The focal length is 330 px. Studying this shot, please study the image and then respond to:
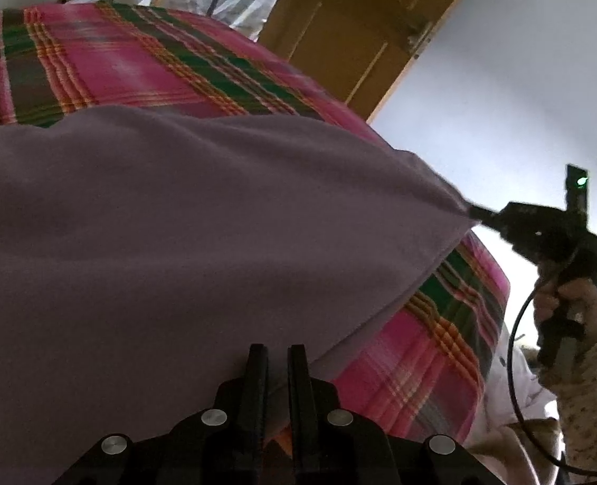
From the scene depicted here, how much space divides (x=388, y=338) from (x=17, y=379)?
18.3 centimetres

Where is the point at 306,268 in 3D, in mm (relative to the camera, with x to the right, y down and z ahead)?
(4, 13, 158)

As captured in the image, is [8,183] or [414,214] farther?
[414,214]

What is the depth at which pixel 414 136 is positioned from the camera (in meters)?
1.427

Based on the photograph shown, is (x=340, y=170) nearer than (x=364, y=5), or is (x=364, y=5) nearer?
(x=340, y=170)

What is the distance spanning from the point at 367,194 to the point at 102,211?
176mm

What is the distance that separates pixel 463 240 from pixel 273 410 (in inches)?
12.37

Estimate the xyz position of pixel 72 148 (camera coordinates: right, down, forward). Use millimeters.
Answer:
(-104, -46, 121)

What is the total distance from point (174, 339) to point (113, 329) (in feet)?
0.077

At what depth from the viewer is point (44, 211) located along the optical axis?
0.339 feet

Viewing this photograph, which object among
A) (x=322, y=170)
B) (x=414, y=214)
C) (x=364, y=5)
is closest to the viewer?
(x=322, y=170)

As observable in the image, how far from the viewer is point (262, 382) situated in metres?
0.093

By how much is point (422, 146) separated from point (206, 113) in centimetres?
138.5

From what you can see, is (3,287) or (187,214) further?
(187,214)

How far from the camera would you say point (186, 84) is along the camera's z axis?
0.276m

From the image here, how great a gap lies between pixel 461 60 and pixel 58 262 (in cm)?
157.1

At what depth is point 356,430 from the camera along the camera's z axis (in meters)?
0.069

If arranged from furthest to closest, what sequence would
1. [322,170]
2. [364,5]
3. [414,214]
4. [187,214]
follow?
[364,5] → [414,214] → [322,170] → [187,214]

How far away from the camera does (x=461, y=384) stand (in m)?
0.186

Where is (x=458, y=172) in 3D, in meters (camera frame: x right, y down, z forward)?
(0.736, -0.329, 1.346)

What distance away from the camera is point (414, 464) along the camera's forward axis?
0.202 feet

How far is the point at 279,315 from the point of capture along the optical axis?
13.9 cm

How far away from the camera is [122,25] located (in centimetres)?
33.3
